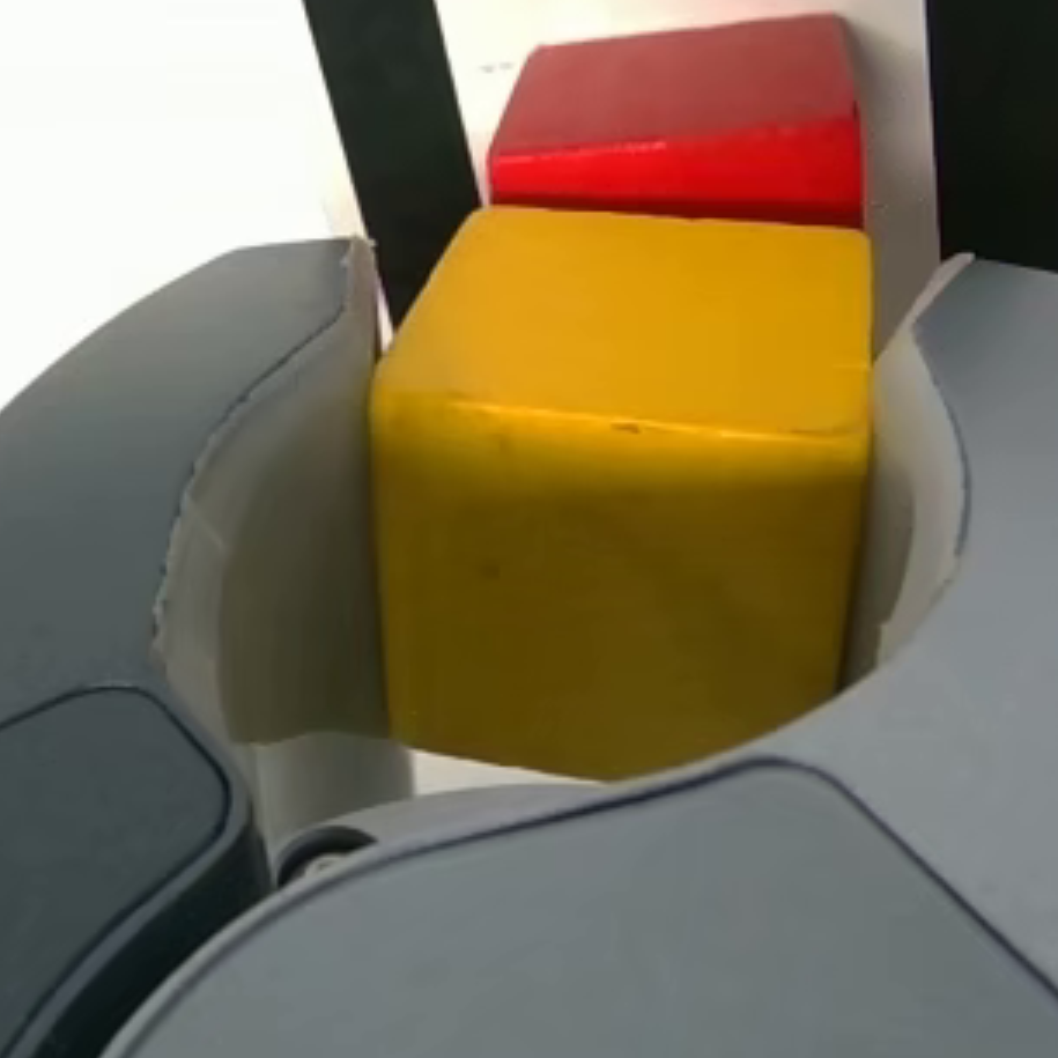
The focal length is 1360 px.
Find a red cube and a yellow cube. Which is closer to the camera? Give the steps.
Red cube: pixel (716, 119), depth ~ 14.4 cm
Yellow cube: pixel (622, 414), depth ~ 10.5 cm
Compare the depths: 10.5 < 14.4
Closer to the camera: yellow cube
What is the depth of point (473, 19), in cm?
18.3
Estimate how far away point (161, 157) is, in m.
0.203
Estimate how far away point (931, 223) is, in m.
0.184
